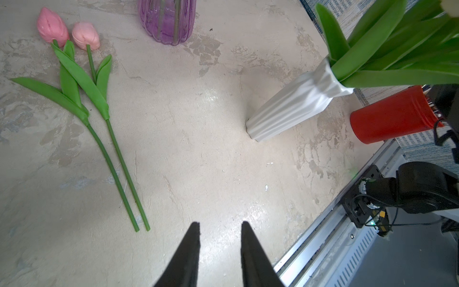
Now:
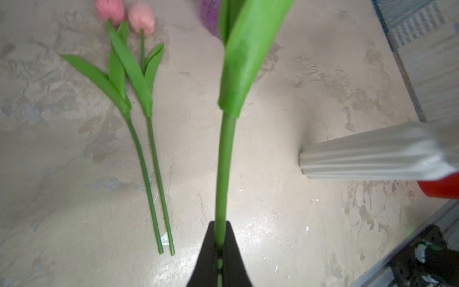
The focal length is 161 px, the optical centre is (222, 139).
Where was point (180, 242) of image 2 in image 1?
[154, 219]
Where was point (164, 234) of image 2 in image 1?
[138, 215]
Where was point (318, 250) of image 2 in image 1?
[278, 203]
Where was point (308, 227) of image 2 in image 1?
[267, 186]
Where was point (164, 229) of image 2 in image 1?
[137, 211]
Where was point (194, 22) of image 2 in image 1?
[137, 32]
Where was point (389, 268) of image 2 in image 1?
[340, 206]
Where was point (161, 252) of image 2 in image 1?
[137, 230]
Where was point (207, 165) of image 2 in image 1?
[169, 151]
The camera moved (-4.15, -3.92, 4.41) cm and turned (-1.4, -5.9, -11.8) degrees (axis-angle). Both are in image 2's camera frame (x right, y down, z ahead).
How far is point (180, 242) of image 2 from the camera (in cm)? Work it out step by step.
Match in image 1: (154, 219)
Lens distortion: small, but non-square pixels can throw off triangulation
Depth ~ 20.6 cm
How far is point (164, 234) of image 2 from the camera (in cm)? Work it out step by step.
Match in image 1: (138, 215)
Lens distortion: small, but non-square pixels can throw off triangulation
Depth ~ 20.2 cm
